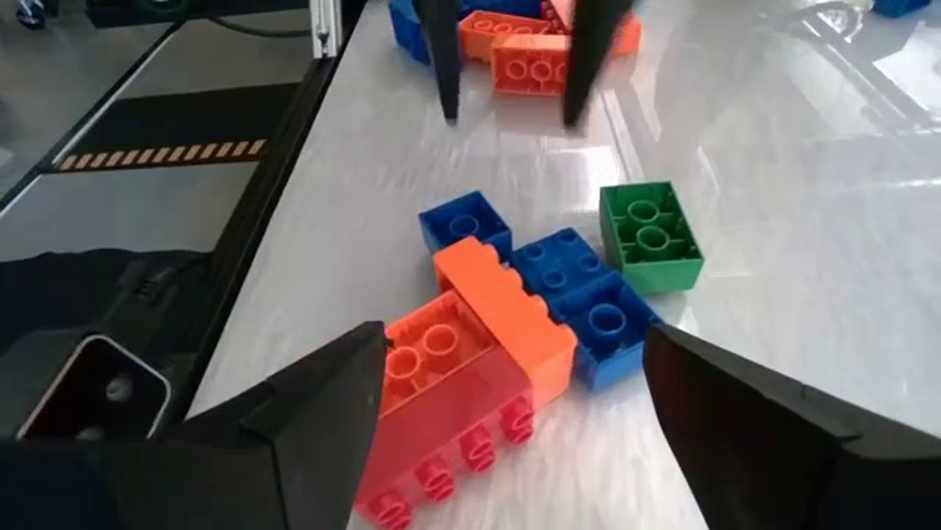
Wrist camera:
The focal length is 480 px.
is it lined up with the green block seen at (x=652, y=249) within 40 millimetres or not
Answer yes or no.
=> No.
is it lined up with the orange block seen at (x=537, y=340) within 40 millimetres or not
Answer yes or no.
=> Yes.
is it lined up with the blue block seen at (x=465, y=218) within 23 millimetres or not
Answer yes or no.
=> Yes.
Moving forward 230 millimetres along where it's aimed, does the hand stay short of the blue block seen at (x=465, y=218)? Answer yes or no.
=> No.
